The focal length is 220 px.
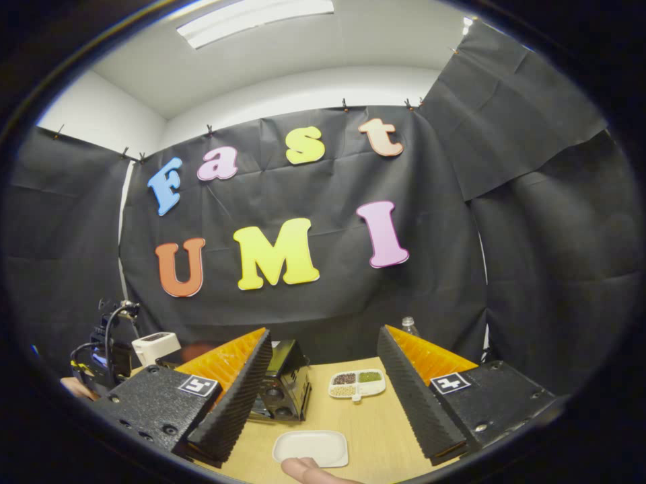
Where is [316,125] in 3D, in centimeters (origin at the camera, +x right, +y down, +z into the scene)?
(-3.4, -72.9, 102.7)

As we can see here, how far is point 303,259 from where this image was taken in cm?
88.1

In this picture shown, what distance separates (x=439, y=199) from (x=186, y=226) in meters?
1.22

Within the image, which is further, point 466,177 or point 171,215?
point 171,215

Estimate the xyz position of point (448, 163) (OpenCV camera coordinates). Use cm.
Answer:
(64.0, -46.1, 89.9)

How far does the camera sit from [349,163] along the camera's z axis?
0.95 meters

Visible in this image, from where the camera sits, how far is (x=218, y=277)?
86.0cm

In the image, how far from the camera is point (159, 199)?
932mm

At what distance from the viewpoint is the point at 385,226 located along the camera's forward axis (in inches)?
34.40

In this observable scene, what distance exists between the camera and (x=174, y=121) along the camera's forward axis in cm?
139.1

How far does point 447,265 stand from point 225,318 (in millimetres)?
1004

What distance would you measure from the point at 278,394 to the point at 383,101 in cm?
166.3

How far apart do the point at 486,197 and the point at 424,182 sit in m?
0.32

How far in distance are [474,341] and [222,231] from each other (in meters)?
1.32

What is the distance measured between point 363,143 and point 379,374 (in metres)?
1.12

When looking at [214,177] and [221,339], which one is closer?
[221,339]

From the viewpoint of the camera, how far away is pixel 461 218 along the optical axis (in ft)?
2.75

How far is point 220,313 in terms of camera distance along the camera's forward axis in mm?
824

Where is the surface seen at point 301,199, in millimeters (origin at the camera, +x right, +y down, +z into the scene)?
(-94, -213, 942)

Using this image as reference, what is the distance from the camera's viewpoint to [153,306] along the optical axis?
32.45 inches
